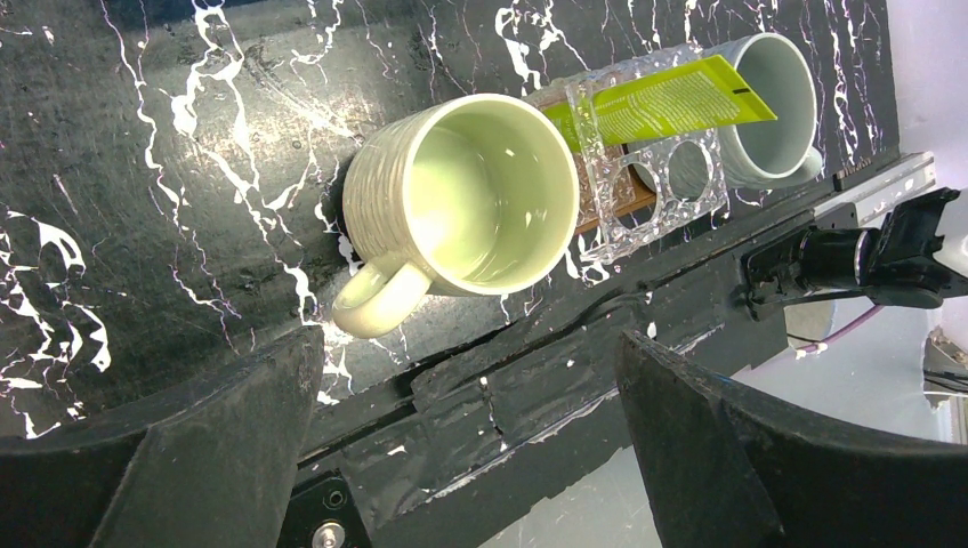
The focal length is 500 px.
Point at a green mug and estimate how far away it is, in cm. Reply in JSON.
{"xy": [462, 188], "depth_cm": 29.5}
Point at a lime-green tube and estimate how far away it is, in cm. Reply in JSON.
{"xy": [656, 97], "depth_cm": 22.0}
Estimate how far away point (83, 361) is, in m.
0.25
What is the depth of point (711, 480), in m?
0.09
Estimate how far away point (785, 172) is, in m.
0.32
